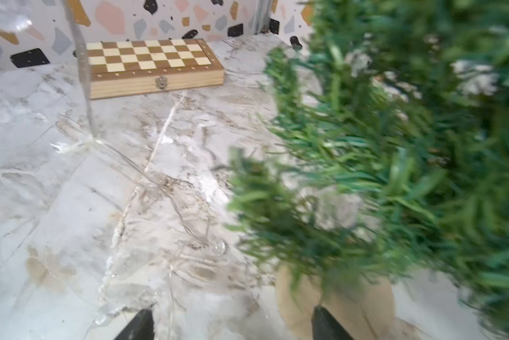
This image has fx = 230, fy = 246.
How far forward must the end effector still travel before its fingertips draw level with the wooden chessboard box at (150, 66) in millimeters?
approximately 380mm
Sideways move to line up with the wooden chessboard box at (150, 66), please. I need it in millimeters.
146mm left
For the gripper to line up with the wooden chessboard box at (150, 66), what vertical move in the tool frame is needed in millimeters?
88mm up
